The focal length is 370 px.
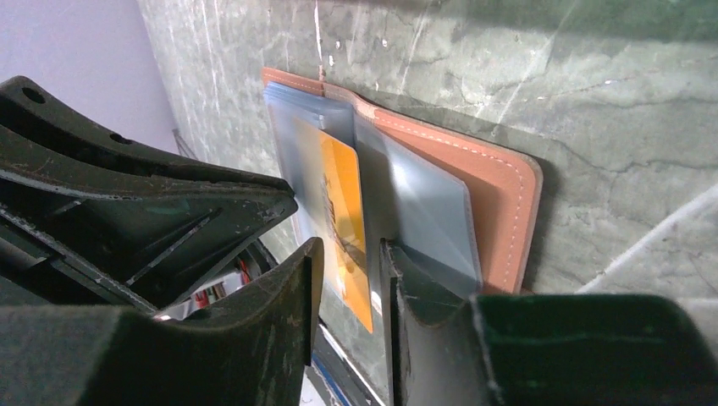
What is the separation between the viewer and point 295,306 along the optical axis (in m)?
0.10

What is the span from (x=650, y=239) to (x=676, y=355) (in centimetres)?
5.3

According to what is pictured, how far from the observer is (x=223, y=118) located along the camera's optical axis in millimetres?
324

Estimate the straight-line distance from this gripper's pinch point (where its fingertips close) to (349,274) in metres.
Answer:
0.02

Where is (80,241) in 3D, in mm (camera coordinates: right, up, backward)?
(-110, -16, -140)

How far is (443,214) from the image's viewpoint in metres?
0.11

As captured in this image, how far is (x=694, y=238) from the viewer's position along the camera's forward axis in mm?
67

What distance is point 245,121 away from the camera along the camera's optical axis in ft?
0.89

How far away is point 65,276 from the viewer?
0.483ft

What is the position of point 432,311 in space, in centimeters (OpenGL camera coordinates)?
(1.3, -2.2, -7.4)

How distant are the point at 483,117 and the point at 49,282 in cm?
17.0

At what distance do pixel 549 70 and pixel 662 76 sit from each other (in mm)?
20

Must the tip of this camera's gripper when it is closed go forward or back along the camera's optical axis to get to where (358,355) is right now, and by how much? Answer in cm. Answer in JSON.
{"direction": "forward", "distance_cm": 9.0}

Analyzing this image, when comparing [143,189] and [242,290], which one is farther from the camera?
[143,189]

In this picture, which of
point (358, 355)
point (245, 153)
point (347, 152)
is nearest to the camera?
point (347, 152)

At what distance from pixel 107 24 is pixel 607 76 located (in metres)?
0.63

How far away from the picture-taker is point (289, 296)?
0.292 ft

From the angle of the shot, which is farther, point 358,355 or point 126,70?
point 126,70

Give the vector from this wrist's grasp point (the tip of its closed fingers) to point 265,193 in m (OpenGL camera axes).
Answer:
(-0.041, 0.022, -0.022)

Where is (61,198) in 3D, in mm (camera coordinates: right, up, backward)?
(-112, 1, -134)

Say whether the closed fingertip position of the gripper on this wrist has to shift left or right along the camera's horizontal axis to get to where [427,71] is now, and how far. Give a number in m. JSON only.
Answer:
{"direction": "right", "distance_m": 0.024}

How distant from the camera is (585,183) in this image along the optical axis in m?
0.08

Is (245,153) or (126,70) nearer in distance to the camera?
(245,153)

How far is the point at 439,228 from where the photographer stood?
0.11 meters

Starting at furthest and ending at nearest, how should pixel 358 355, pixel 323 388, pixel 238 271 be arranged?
pixel 238 271, pixel 323 388, pixel 358 355

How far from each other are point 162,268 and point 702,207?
0.18 meters
